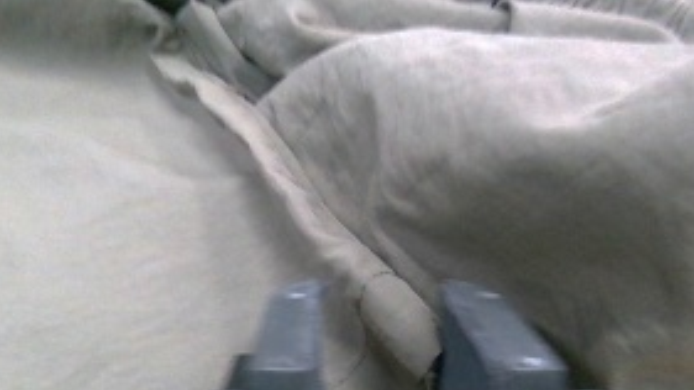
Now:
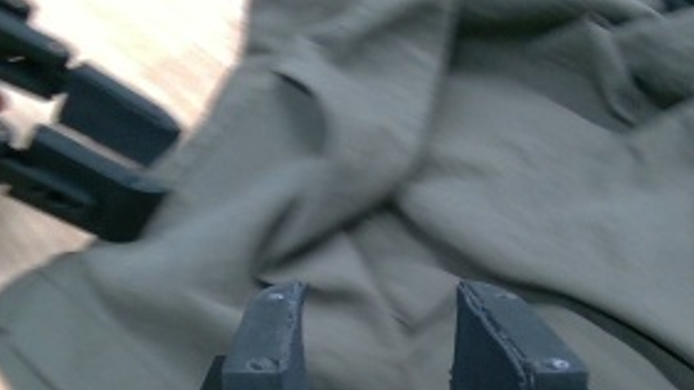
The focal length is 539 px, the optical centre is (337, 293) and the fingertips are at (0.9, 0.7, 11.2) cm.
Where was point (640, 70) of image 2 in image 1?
[245, 50]
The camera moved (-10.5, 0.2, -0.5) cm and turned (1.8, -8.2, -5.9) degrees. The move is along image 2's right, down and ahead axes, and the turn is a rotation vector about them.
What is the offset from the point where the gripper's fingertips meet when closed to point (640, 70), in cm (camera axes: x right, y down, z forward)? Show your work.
Match in image 1: (245, 50)
Lens distortion: small
Corrected for the turn = (245, 50) rotated by (-1.8, 8.2, 5.9) degrees = (347, 69)
Shift in x = 347 - 640 = -293 px
Pixels from centre = 347 - 337 = 10 px
Depth = (focal length * move right - pixels from centre * move ahead) / shift = (539 * (-10.5) - 10 * (-0.5)) / (-293) = (-5659.5 - (-5)) / (-293) = -5654.5 / (-293) = 19.3 cm
Right of the camera: about 11.0 cm
Down from the camera: about -8.1 cm
From the fingertips = (right, down, depth) - fingertips = (11.0, -8.1, 19.3) - (0.9, 0.7, 11.2) = (10.1, -8.8, 8.1) cm
Between the fingers? no
